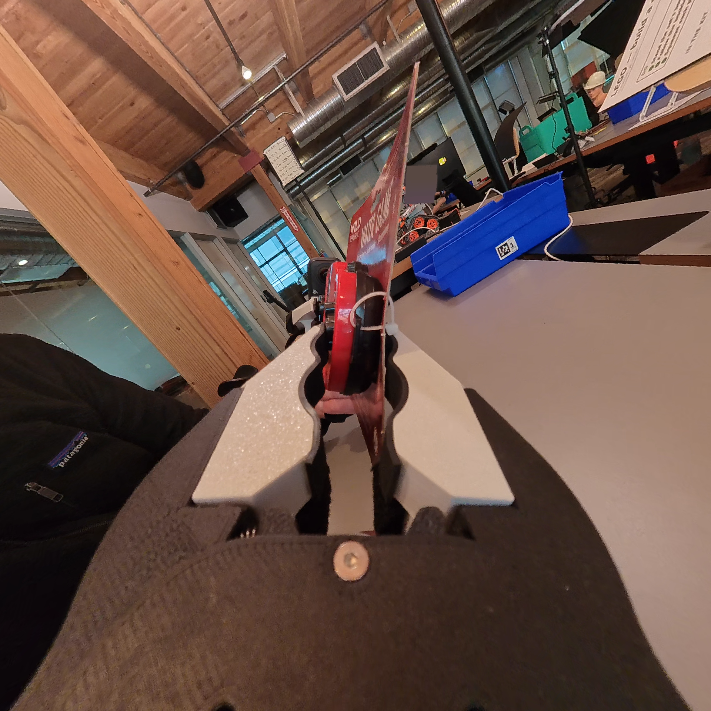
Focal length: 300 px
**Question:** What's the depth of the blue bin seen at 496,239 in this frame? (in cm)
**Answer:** The blue bin seen at 496,239 sits about 59.7 cm away.

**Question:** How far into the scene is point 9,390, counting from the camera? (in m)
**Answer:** Close to 0.315 m.

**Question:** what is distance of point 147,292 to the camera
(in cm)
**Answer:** Roughly 78.3 cm.

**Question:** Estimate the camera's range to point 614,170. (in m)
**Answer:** The depth is 2.921 m.

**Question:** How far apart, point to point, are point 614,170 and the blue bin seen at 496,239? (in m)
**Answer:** That's roughly 3.602 m.

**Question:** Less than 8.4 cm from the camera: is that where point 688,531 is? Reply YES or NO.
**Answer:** NO.

